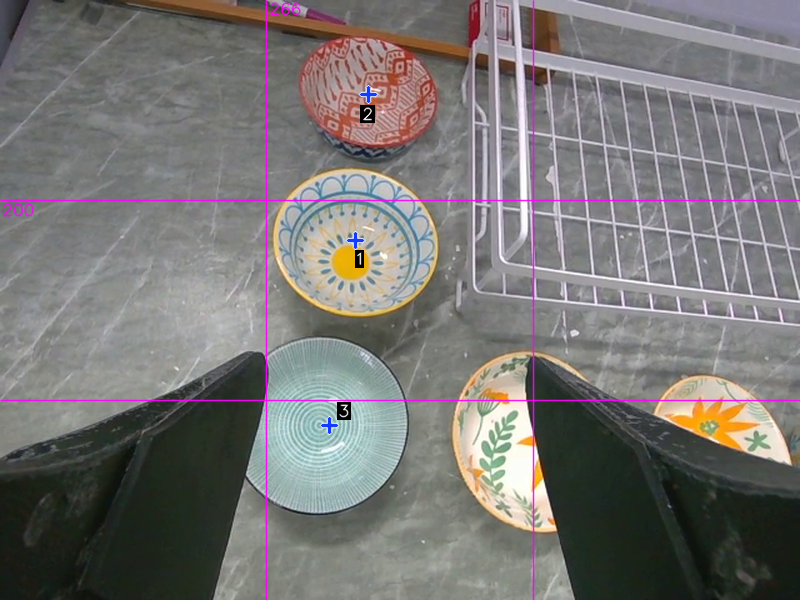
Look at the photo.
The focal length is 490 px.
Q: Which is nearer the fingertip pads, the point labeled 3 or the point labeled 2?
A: the point labeled 3
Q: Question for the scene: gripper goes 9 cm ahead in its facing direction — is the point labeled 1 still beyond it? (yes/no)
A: yes
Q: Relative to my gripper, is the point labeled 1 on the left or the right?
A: left
